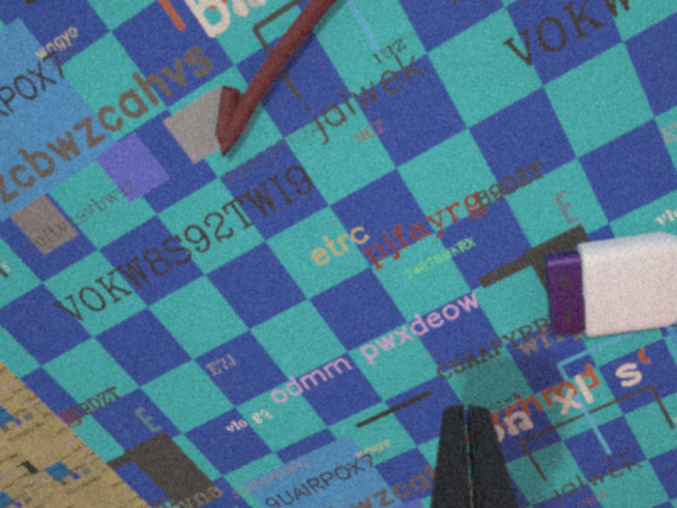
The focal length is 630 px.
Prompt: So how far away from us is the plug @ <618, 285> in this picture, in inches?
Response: 7.6 in.

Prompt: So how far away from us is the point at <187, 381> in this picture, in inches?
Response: 9.6 in.

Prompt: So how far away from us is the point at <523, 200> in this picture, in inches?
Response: 7.8 in.

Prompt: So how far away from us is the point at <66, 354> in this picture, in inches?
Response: 9.6 in.

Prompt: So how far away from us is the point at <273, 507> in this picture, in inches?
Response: 10.5 in.

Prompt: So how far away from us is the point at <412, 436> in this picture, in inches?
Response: 9.6 in.

